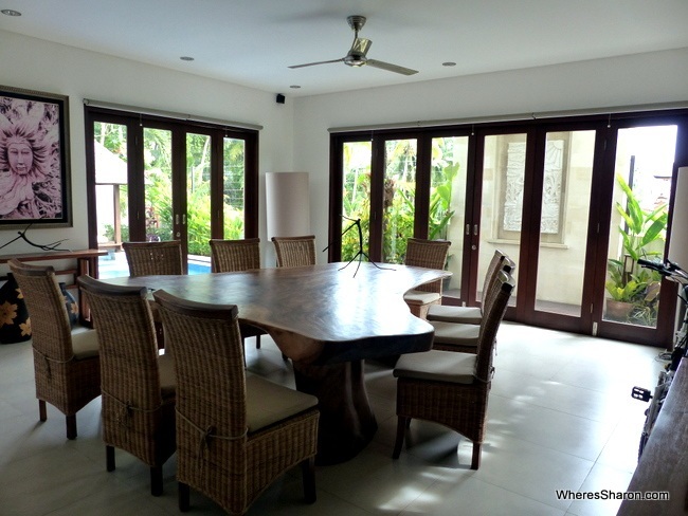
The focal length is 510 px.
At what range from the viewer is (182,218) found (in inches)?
233

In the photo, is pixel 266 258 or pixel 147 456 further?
pixel 266 258

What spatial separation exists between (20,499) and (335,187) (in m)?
5.22

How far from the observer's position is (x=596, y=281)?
5.04 metres

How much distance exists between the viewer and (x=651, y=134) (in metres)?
4.68

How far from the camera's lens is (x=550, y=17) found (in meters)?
3.71

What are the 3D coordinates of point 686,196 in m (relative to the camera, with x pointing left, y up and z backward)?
(-2.53, 0.46, -3.75)

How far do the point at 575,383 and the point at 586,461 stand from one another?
1211 mm

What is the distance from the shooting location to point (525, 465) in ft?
8.29

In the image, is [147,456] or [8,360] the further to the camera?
[8,360]

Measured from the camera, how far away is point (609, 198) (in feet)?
16.1

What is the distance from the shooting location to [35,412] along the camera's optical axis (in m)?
2.98

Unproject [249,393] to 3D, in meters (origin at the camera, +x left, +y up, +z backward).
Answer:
(0.40, -0.58, -2.16)

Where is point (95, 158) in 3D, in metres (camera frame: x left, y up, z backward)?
(2.49, 1.00, -5.08)

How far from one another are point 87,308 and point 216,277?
2.16 meters

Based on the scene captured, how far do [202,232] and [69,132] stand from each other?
1.86 metres

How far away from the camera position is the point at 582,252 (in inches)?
202

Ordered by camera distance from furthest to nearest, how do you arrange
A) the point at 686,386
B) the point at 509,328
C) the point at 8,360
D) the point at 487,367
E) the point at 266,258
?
the point at 266,258 → the point at 509,328 → the point at 8,360 → the point at 487,367 → the point at 686,386

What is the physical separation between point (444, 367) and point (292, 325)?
33.6 inches

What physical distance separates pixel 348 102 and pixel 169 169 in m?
2.40

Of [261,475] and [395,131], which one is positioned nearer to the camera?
[261,475]

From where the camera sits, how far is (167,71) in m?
5.54

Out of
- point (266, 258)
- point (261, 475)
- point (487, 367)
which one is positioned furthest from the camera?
point (266, 258)
